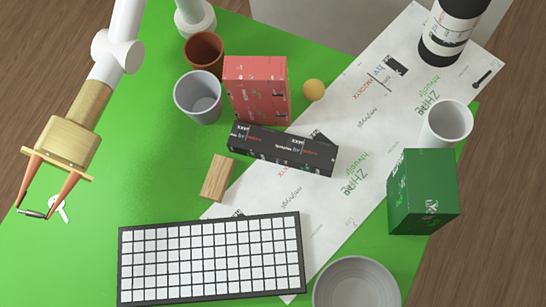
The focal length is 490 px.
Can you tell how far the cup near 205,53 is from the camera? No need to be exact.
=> 89 cm.
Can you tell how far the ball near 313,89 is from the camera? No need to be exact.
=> 84 cm.
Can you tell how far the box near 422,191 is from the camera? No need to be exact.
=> 64 cm.
